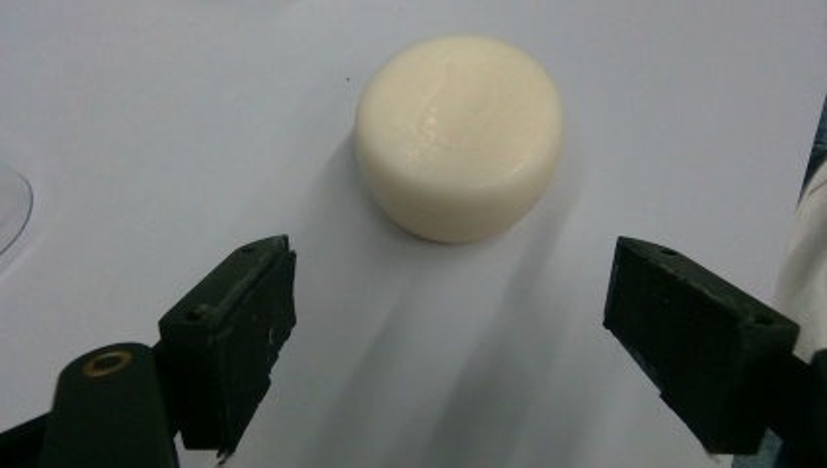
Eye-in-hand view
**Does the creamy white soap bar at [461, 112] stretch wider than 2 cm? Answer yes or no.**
yes

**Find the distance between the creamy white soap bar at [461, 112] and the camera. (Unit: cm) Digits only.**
12.4

